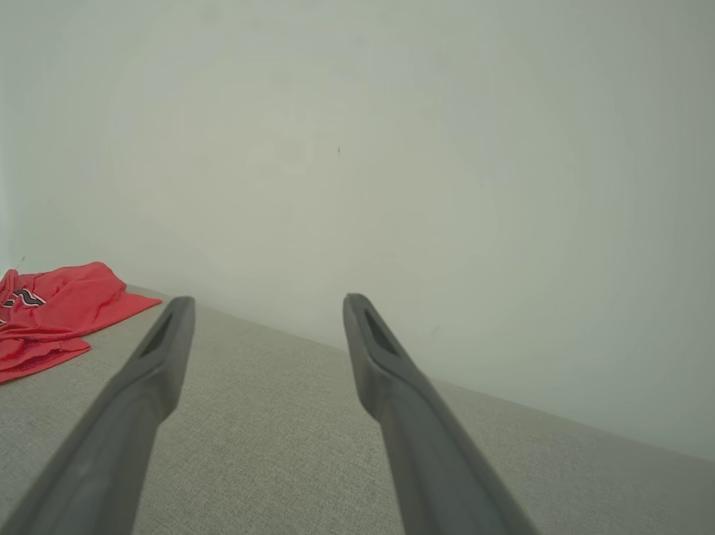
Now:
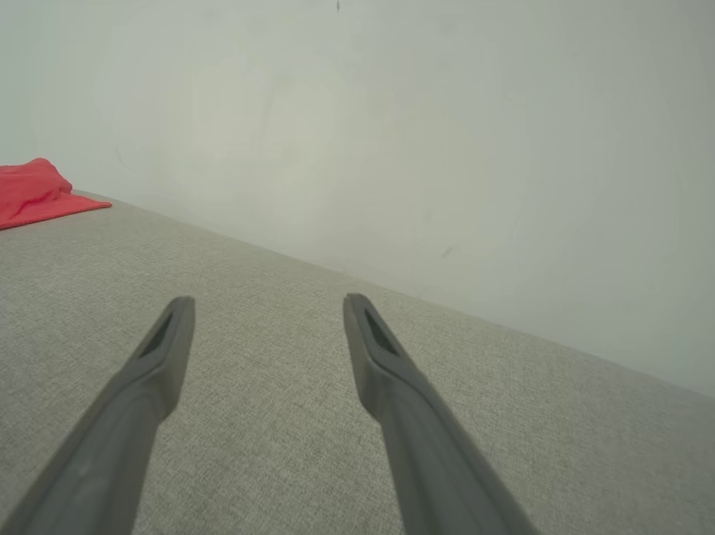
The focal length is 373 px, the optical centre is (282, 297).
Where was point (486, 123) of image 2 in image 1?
[455, 238]
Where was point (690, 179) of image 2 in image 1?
[605, 278]
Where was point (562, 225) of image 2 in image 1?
[519, 311]
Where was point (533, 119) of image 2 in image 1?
[489, 236]
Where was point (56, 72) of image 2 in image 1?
[96, 180]
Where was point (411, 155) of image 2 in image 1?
[401, 259]
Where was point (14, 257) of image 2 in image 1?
[117, 360]
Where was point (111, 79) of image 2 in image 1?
[148, 190]
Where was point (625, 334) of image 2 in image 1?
[576, 391]
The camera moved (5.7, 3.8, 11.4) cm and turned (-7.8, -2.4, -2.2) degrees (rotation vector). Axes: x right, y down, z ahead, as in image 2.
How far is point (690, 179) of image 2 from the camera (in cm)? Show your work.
Same point in image 1: (605, 278)
Lens distortion: too large to triangulate
Estimated depth ≈ 31.4 cm
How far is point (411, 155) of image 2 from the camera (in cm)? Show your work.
Same point in image 1: (401, 259)
Lens distortion: small
Without the rotation = (401, 259) rotated by (7.8, 2.4, 2.2) degrees = (424, 211)
Parallax in y = 211 − 155 = 56 px
Pixels from centre = 211 − 297 = -86 px
Depth = (focal length × move down − pixels from centre × move ahead) / parallax = (373 × 3.8 − (-86) × 11.4) / 56 = (1417.4 − (-980.4)) / 56 = 2397.8 / 56 = 42.8 cm
